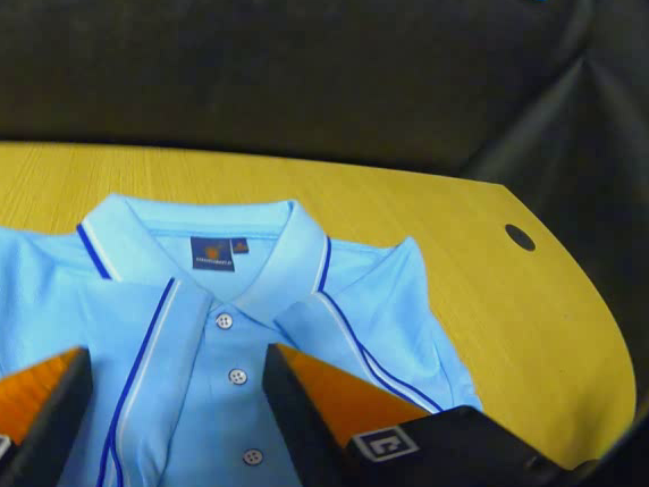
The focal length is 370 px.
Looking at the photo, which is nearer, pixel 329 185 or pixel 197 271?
pixel 197 271

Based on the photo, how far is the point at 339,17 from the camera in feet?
0.809

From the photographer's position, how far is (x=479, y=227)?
1.286 feet

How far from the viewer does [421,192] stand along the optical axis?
40.0cm

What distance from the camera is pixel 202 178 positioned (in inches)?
10.56

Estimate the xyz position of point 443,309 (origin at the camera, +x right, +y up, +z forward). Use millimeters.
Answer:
(91, -54, 255)

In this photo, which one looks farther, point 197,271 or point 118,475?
point 197,271

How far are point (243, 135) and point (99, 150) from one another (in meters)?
0.130

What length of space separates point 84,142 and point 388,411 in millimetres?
303

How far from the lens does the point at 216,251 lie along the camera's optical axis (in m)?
0.214

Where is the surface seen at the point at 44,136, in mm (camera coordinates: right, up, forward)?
(-222, 100, 218)

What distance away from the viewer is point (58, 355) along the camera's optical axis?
108mm

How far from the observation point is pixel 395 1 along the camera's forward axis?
0.825ft

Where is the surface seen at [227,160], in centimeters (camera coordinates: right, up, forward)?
(-8.3, 8.3, 30.3)

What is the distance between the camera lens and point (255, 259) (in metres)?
0.219

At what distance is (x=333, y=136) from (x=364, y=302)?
8.32 inches

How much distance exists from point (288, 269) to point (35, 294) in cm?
13.7

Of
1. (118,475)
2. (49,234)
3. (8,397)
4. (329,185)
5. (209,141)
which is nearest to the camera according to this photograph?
(8,397)

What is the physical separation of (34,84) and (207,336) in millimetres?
241

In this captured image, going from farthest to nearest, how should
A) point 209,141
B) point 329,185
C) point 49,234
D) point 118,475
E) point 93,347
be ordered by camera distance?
point 329,185
point 209,141
point 49,234
point 93,347
point 118,475

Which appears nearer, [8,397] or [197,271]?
[8,397]

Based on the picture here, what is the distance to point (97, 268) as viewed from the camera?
166mm

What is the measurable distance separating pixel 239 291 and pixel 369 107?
0.803 ft
